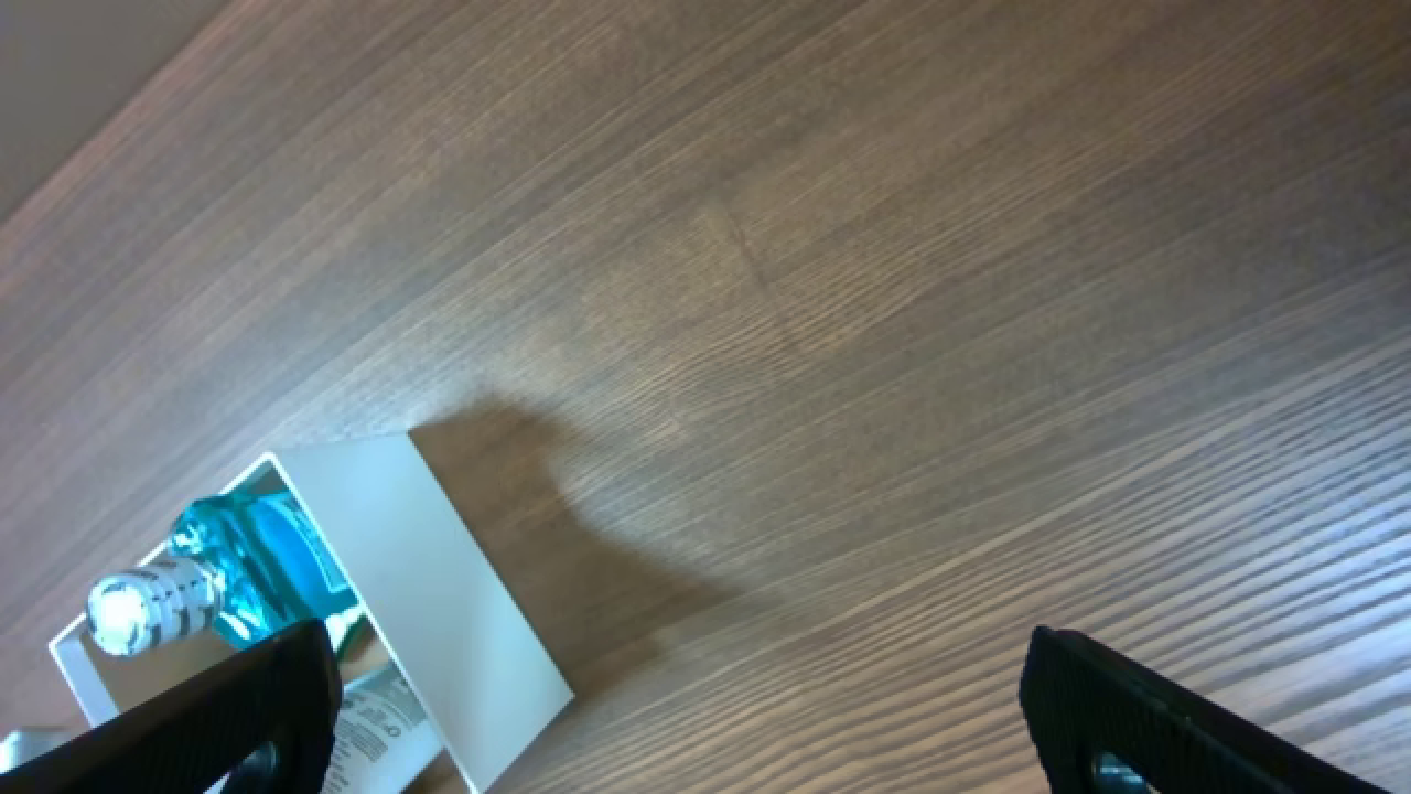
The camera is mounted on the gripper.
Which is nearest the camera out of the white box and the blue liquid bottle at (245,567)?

The blue liquid bottle

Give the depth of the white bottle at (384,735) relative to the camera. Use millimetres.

Roughly 322 mm

